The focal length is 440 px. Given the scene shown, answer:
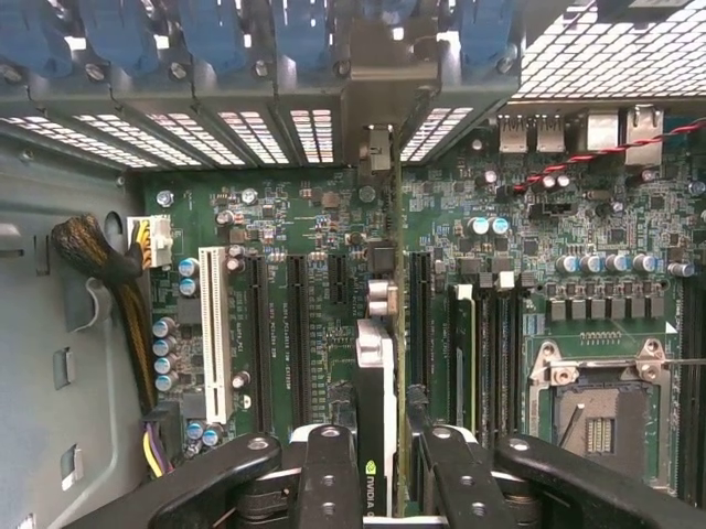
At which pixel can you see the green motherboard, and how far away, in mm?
(288, 220), 218 mm

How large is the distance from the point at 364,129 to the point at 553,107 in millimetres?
100

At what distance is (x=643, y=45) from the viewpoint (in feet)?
0.435

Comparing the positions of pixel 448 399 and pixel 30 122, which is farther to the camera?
pixel 448 399

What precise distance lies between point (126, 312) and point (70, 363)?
0.038 m

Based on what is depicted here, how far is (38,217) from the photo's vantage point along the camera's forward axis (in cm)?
14.9

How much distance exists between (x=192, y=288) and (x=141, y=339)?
34 mm

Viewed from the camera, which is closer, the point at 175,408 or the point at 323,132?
the point at 323,132

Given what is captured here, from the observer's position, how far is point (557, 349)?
0.224m

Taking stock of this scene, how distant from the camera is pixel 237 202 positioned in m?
0.216

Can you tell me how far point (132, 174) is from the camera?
0.210 meters

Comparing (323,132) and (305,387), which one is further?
(305,387)

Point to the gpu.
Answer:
(375, 364)

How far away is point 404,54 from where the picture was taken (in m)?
0.105

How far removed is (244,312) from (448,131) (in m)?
0.131

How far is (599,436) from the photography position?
0.745ft

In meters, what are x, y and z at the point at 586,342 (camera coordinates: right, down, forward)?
(0.122, 0.038, 0.225)

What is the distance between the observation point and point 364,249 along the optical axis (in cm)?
21.9

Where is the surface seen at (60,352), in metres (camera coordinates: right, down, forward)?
(-0.108, 0.031, 0.159)
